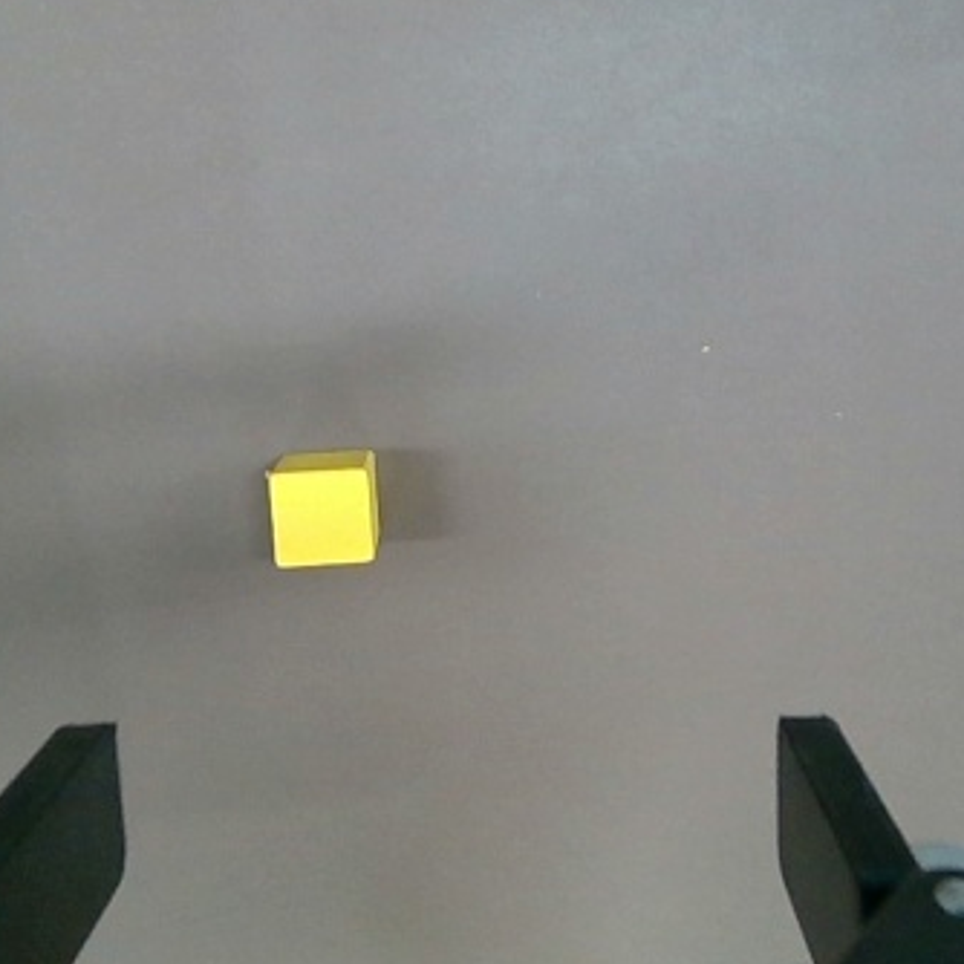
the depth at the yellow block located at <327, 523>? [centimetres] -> 56.5 centimetres
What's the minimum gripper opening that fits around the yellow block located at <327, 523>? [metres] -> 0.053 metres
